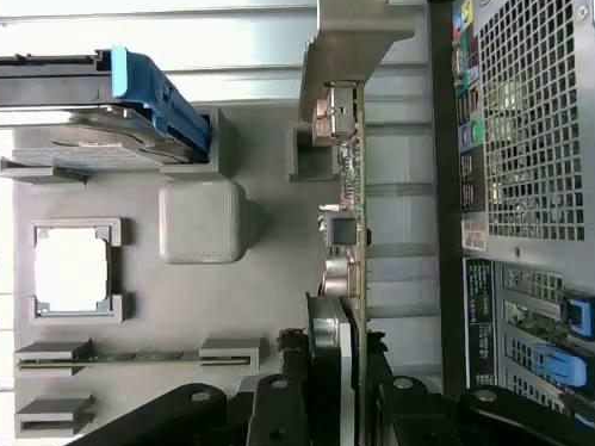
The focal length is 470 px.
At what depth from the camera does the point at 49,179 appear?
27.8 cm

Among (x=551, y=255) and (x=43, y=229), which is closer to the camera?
(x=551, y=255)

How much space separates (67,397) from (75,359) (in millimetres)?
39

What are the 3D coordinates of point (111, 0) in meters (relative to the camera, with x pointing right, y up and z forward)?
(-0.124, 0.149, 0.309)

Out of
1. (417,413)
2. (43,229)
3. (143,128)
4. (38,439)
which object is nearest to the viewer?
(417,413)

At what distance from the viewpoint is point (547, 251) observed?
0.623ft

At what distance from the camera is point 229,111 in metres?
0.30

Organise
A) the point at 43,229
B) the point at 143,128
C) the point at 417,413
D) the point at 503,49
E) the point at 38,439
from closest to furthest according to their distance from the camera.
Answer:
the point at 417,413 → the point at 143,128 → the point at 503,49 → the point at 43,229 → the point at 38,439

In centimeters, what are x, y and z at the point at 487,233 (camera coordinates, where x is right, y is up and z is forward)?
(10.2, -0.5, 25.1)

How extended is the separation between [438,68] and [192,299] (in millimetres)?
213

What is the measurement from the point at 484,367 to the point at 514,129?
153mm

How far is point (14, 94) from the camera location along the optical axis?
0.15 meters

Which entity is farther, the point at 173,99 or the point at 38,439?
the point at 38,439

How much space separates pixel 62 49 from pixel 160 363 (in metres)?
0.21

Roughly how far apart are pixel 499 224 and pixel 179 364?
0.20m

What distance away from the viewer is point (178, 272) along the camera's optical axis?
0.30 meters

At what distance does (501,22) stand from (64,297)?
0.943 ft

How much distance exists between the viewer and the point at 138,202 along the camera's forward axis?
0.30 m

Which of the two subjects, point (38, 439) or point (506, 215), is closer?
point (506, 215)

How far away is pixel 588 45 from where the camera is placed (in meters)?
0.15

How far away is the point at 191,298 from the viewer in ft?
1.00

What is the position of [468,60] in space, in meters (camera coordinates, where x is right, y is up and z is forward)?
(0.099, 0.094, 0.266)

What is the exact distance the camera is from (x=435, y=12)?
28.8 centimetres
